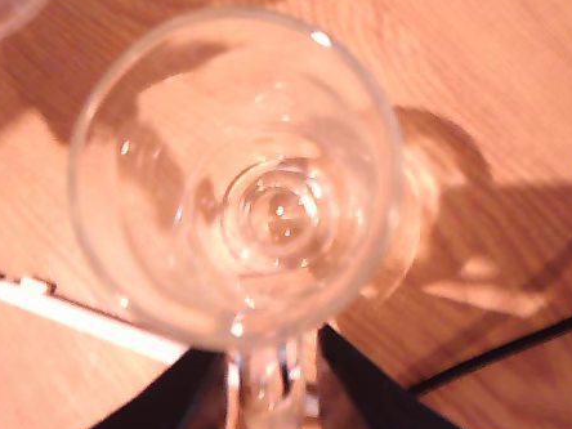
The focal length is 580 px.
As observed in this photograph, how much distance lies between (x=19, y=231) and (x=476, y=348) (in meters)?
0.18

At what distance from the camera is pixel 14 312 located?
0.734ft

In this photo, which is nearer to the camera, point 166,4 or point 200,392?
point 200,392

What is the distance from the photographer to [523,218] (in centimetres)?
21.1

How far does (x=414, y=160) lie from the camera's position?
0.22 m

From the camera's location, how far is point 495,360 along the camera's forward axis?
206 millimetres

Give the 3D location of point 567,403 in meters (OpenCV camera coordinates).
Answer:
(0.095, 0.064, 0.203)

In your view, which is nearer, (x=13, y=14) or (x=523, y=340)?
(x=523, y=340)

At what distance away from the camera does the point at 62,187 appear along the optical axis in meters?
0.23

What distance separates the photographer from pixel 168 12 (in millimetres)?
230

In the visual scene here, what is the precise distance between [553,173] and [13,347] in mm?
210

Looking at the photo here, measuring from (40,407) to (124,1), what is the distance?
0.529 ft

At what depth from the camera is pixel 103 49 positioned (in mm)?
231

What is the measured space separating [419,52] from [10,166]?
164 mm

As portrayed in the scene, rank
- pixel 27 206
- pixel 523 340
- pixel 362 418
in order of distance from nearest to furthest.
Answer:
pixel 362 418
pixel 523 340
pixel 27 206

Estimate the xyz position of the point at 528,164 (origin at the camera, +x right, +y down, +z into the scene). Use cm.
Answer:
(8.6, -1.8, 21.2)

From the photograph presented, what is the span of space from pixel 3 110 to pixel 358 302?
15.9 cm

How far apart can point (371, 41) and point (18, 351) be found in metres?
0.18

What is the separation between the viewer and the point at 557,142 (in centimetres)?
21.2

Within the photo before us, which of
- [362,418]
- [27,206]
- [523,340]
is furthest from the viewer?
[27,206]

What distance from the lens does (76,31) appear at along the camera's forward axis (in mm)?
233

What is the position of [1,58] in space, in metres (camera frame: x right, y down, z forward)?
(-0.115, -0.063, 0.234)

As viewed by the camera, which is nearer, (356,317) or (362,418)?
(362,418)
